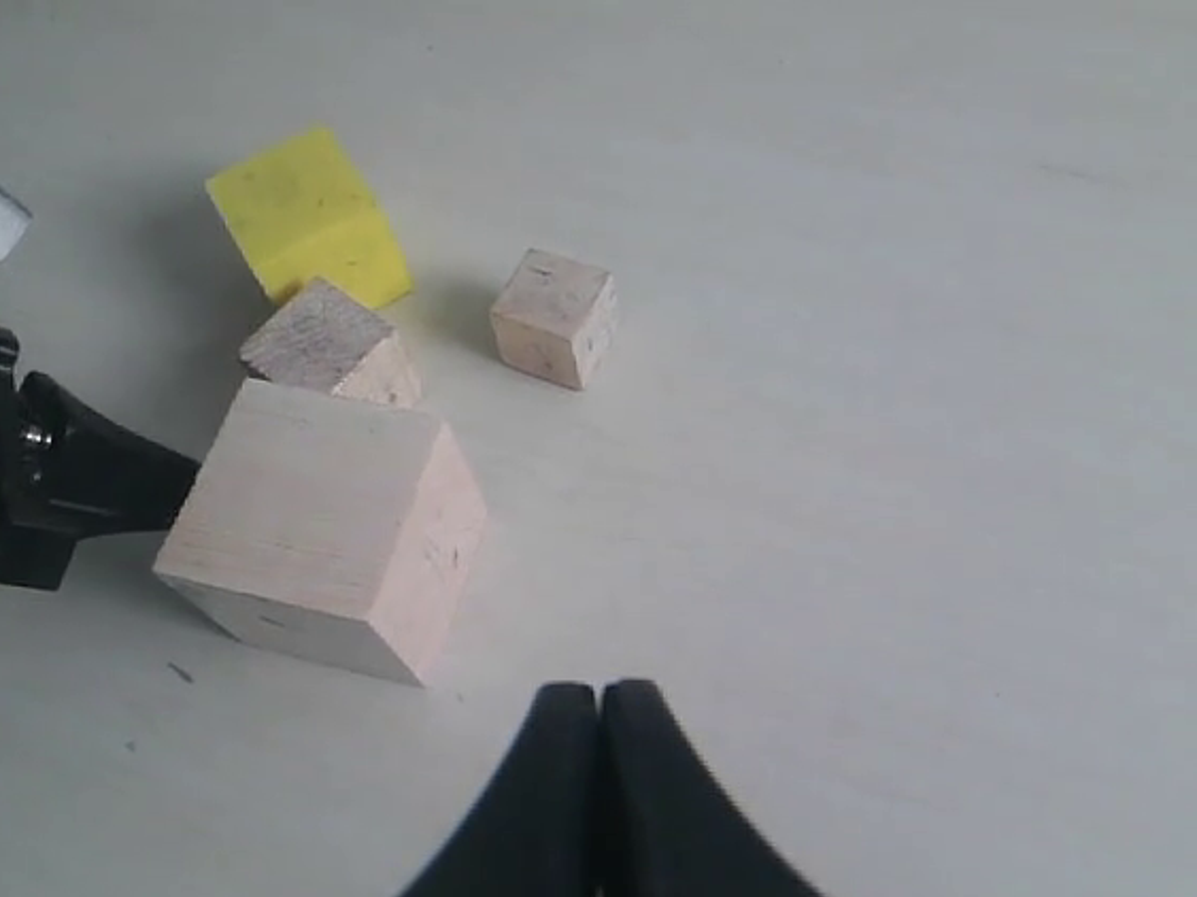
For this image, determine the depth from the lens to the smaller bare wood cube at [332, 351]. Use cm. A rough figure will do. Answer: 42cm
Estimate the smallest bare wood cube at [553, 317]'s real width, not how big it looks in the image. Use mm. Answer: 53mm
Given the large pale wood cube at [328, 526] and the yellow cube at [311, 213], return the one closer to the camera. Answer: the large pale wood cube
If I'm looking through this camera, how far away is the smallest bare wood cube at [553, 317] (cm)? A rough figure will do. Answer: 44cm
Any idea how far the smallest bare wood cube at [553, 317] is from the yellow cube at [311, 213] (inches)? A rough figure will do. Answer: 5in
